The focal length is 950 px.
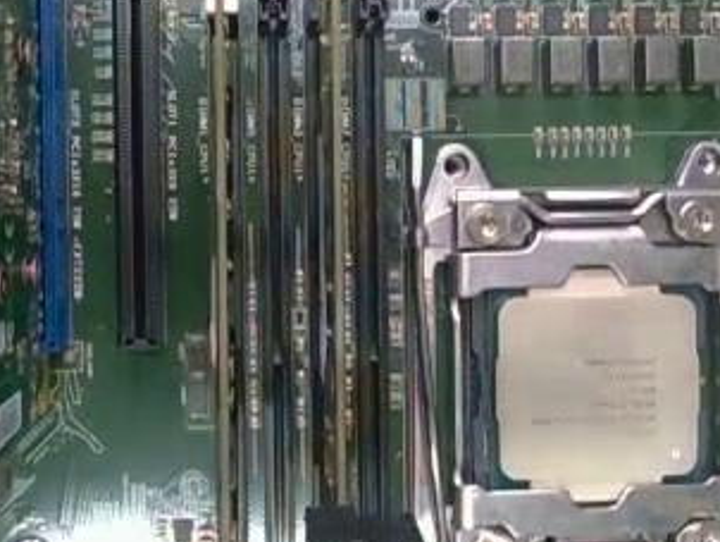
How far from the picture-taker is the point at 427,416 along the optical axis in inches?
8.15

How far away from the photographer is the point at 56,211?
0.636 ft

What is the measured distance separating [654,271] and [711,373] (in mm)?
27

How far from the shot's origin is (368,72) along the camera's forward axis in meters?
0.199

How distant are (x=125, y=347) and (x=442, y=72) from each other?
0.291 ft

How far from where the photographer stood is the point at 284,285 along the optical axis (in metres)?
0.202

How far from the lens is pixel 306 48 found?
196 mm

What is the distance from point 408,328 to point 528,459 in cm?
3.7

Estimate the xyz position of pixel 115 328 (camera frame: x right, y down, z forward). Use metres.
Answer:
(-0.052, 0.012, 0.201)

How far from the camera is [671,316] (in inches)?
8.10

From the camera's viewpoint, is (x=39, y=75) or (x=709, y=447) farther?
(x=709, y=447)

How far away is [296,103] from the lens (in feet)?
0.652

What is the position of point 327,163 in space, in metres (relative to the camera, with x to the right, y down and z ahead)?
(-0.007, -0.023, 0.201)

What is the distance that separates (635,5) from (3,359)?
14.9 centimetres

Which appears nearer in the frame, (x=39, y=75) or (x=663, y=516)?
(x=39, y=75)

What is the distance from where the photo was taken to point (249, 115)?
20.0 cm

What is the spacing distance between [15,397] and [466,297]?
0.305 feet

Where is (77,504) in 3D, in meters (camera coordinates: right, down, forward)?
(-0.061, 0.050, 0.203)

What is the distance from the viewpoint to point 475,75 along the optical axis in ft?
0.647

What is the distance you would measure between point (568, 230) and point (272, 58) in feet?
0.237
